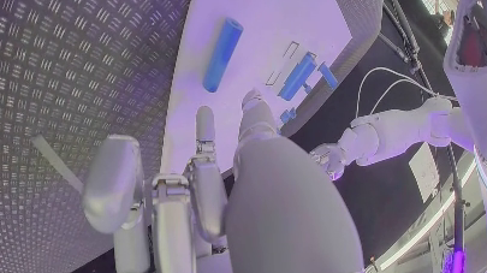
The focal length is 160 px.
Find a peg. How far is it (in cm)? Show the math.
Pixel: (223, 54)
Edges: (205, 88), (235, 21)
Size in pixels = sqrt((235 - 205)^2 + (88 - 21)^2) = 73 px
True size ≈ 4.9 cm
Depth = focal length * true size / size in pixels = 160 * 4.9 / 73 = 10.7 cm
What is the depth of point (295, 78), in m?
0.199
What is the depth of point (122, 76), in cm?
8.9
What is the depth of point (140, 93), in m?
0.109
